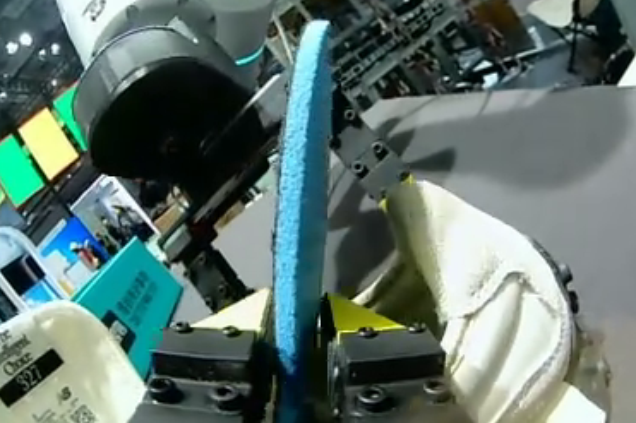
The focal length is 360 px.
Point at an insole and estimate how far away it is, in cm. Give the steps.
Position in the image: (299, 196)
Endpoints: (275, 238), (327, 241)
Apparent size = √((327 - 275)² + (241 - 238)²) = 52 px
Physical size ≈ 1.4 cm
Depth = focal length · physical size / apparent size = 360 · 1.4 / 52 = 9.7 cm
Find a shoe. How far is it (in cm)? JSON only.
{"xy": [499, 300], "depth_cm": 9.1}
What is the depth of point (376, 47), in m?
2.365
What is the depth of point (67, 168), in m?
4.949
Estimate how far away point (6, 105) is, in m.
4.285
